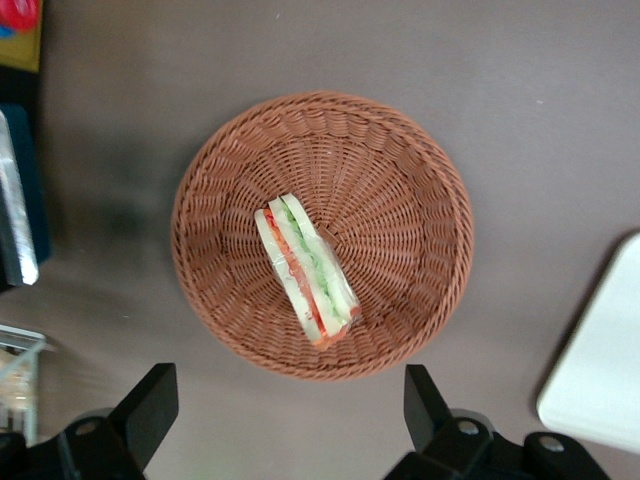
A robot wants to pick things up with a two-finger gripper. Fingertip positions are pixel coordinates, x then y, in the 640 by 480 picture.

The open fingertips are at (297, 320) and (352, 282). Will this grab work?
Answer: Yes

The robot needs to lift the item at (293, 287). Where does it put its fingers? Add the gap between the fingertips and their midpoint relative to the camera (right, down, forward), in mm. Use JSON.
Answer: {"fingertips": [[286, 314], [354, 275]], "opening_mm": 72, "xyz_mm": [-3, 44, 342]}

